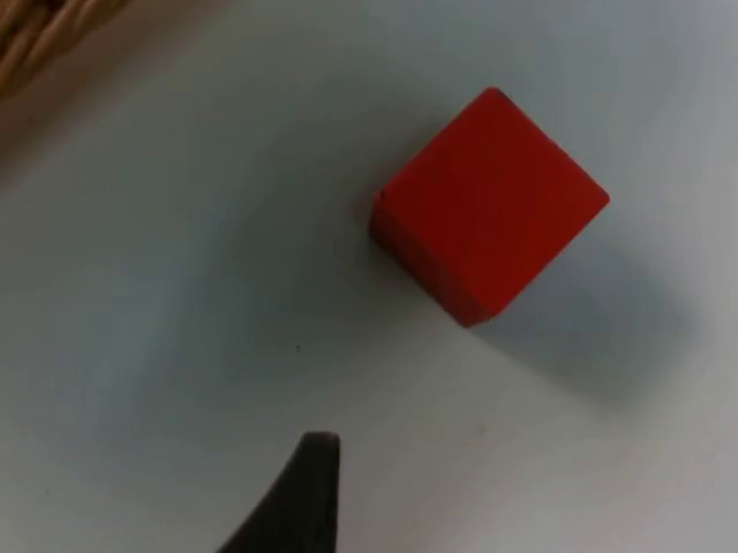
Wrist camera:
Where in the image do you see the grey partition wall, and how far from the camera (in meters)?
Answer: no grey partition wall visible
depth of the basket
Answer: 0.228 meters
What's the depth of the cube in this frame?
Answer: 0.195 meters
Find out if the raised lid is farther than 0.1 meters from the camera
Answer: no raised lid visible
